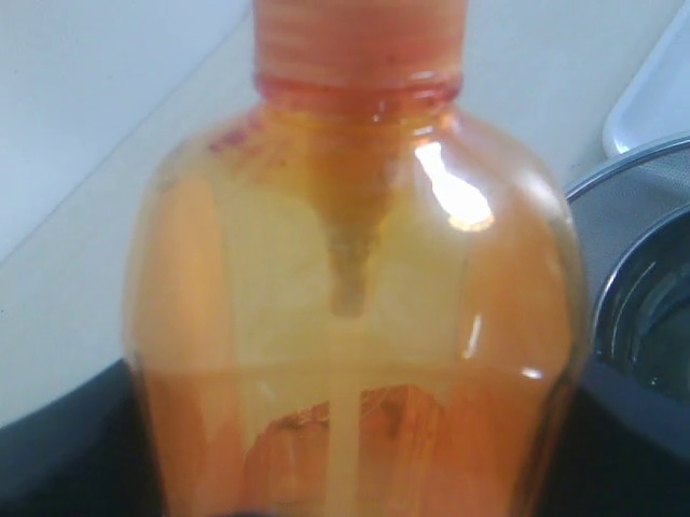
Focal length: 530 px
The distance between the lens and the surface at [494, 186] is 32.7 cm.
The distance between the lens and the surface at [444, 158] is 35.1 cm.
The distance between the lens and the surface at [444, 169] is 34.6 cm.
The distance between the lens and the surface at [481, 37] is 38.3 cm.
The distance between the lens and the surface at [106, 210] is 42.8 cm.
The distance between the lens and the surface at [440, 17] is 40.6 cm.
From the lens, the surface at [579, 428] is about 8.5 cm away.
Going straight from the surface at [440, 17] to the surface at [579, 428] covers 37.8 cm.
